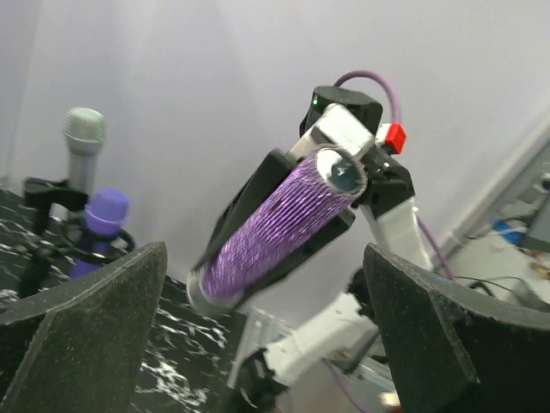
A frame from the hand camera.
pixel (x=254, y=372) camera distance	59.3 centimetres.
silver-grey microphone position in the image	(x=84, y=140)
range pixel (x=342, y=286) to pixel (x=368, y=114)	61.5 centimetres.
